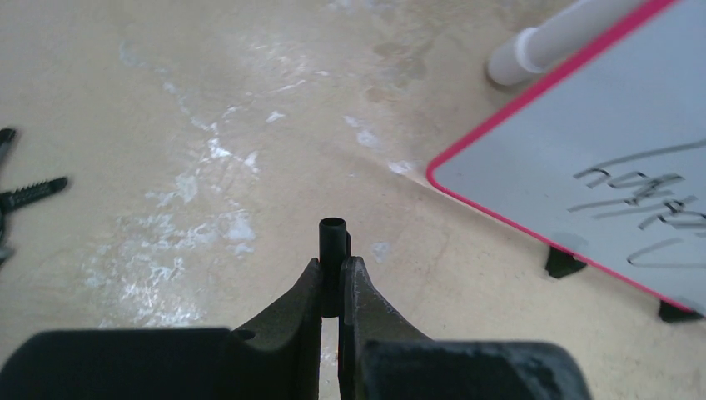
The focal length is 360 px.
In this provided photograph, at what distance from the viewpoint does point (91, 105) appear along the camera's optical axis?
9.53 inches

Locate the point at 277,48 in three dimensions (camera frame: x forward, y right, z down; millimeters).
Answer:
(269, -61, -117)

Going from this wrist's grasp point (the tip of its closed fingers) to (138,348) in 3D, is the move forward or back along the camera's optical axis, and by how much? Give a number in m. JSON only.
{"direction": "back", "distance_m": 0.115}

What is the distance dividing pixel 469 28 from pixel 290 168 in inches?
7.68

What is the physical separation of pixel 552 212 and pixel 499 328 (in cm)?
12.3

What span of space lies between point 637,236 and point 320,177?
23.5cm

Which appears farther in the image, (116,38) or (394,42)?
(394,42)

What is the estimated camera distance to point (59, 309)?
0.24 metres

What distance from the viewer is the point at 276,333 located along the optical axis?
0.236 feet

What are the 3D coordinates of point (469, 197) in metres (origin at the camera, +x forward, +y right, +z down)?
(0.281, 0.087, -0.005)

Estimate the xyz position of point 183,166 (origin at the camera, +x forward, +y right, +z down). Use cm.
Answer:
(25.6, -12.6, -2.7)

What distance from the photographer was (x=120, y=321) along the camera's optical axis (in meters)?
0.25

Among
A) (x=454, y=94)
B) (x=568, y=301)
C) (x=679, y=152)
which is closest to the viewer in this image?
(x=679, y=152)

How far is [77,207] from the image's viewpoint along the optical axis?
242mm

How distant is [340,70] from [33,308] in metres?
0.27

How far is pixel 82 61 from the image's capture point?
0.24 metres

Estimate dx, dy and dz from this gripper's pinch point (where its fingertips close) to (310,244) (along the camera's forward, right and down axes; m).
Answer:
(0.131, -0.030, 0.008)

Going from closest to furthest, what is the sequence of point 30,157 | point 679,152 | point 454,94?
point 679,152, point 30,157, point 454,94

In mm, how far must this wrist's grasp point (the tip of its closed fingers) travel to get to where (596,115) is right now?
143

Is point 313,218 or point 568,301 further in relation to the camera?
point 568,301

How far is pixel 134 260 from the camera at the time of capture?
0.25m

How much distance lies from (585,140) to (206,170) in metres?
0.24

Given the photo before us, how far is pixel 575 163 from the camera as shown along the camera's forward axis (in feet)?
0.68

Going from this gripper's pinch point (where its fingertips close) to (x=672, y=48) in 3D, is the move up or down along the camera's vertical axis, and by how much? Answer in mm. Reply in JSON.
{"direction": "up", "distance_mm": 83}

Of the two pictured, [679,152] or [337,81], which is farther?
[337,81]

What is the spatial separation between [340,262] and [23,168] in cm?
23.8

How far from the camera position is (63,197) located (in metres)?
0.24
